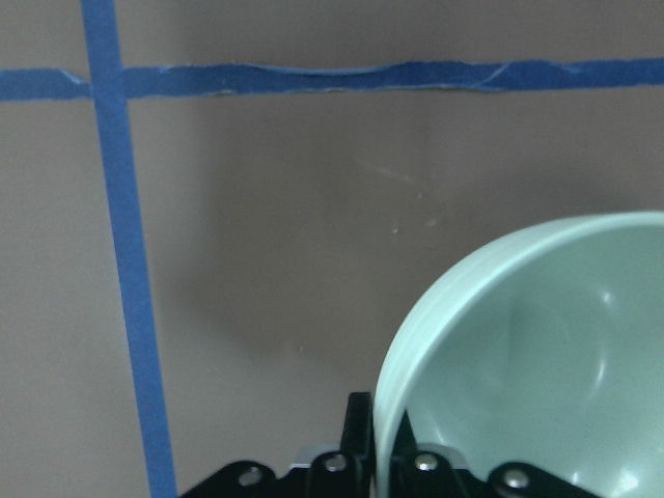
distance from camera to point column 209, row 315? Reply in plain English.
The image puts point column 209, row 315 at a depth of 6.8 in.
Find the distance between point column 522, row 131 and the camera. Reply in plain English.
The camera sees point column 522, row 131 at a depth of 6.9 in.
Tell me how far into the scene point column 236, row 238 sits, measured from the camera. Reply in plain English.
In this image, the depth of point column 236, row 238 is roughly 6.7 in.
